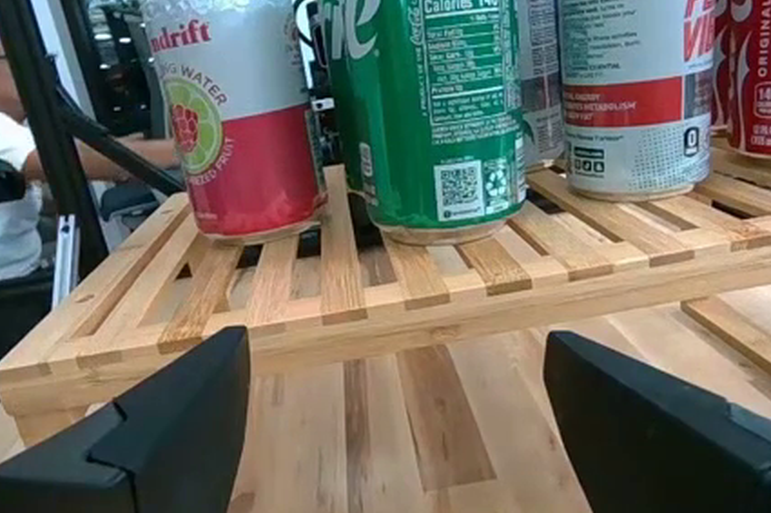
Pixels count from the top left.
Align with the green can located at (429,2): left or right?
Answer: Right, no doubt.
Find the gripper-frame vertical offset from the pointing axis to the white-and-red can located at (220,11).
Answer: It's 0.063 m up in the gripper's frame.
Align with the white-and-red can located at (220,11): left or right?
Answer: Left, no doubt.
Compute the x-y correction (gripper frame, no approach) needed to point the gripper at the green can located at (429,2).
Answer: Move the gripper 0.013 m right and 0.064 m up.
